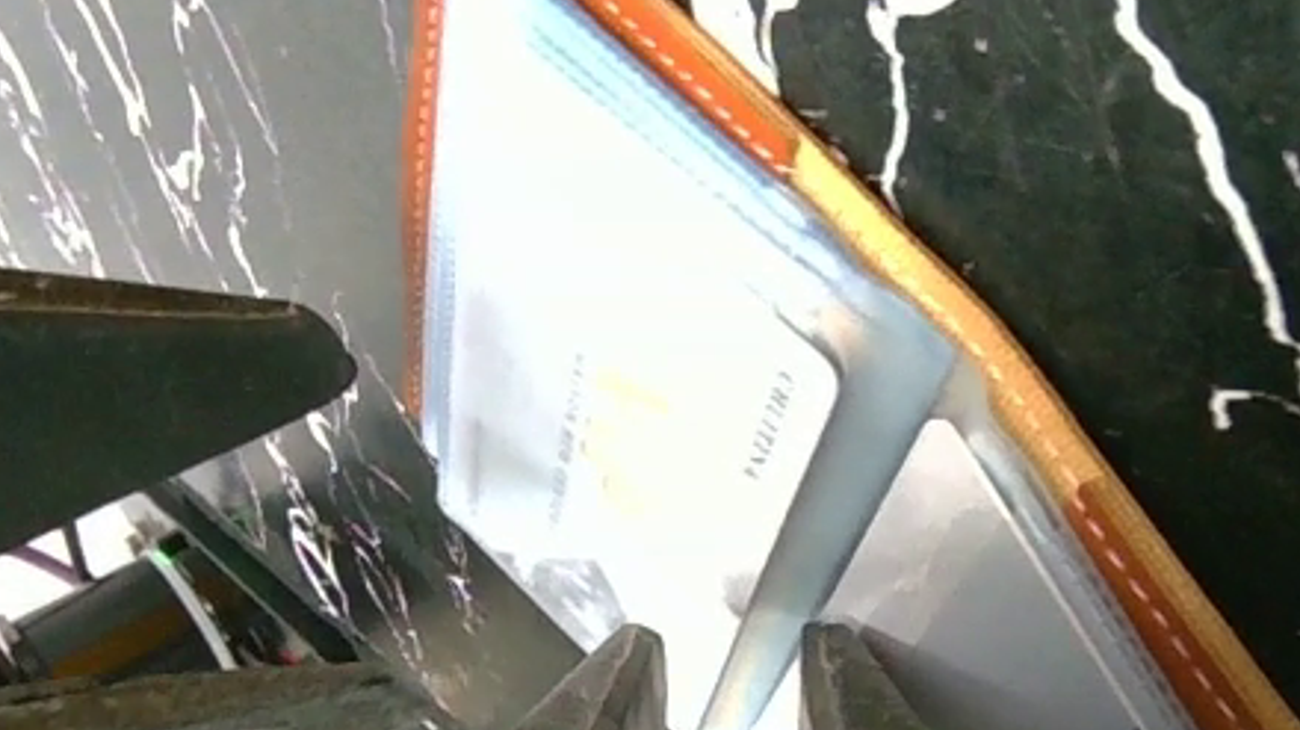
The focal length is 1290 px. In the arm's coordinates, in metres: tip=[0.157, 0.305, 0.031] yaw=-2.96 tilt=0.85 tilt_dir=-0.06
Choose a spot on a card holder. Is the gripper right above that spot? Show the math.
Card holder: at (754, 438)
Going straight down, the gripper lands at: (772, 615)
Offset right in the picture ≈ -0.003 m
Offset up in the picture ≈ 0.024 m
Picture right, in the arm's axes = (cos(yaw), sin(yaw)) = (cos(-2.96), sin(-2.96)) = (-0.984, -0.181)
Picture up, in the arm's axes = (-sin(yaw), cos(yaw)) = (0.181, -0.984)
Move = offset right × picture right + offset up × picture up = -0.003 × (-0.984, -0.181) + 0.024 × (0.181, -0.984) = (0.007, -0.023) m
Goal = tip + move = (0.157, 0.305) + (0.007, -0.023) = (0.164, 0.282) m
Length of the move = √(0.007² + (-0.023)²) = 0.024 m
Lined up (within 0.02 m)? 0.024 ≥ 0.02, so no
